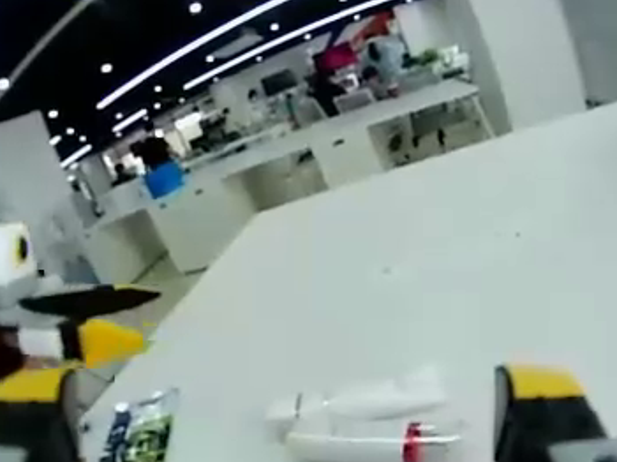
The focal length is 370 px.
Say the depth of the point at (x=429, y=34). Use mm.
4845
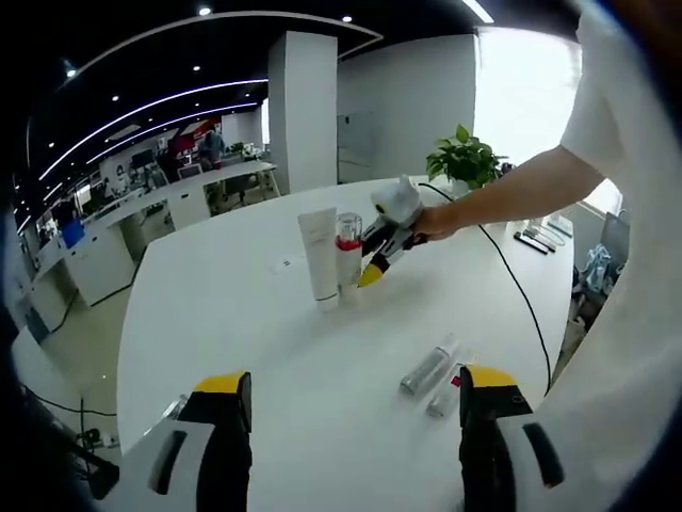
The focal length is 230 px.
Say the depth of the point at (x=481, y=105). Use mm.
1559
